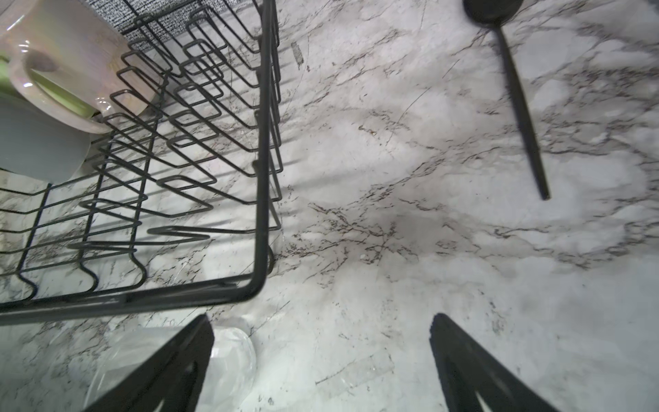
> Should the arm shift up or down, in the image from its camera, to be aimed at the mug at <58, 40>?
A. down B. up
B
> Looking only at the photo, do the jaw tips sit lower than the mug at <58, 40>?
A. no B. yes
B
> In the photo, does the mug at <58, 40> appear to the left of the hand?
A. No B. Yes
B
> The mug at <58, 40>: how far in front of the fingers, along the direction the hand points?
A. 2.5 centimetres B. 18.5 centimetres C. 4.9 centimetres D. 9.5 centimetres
B
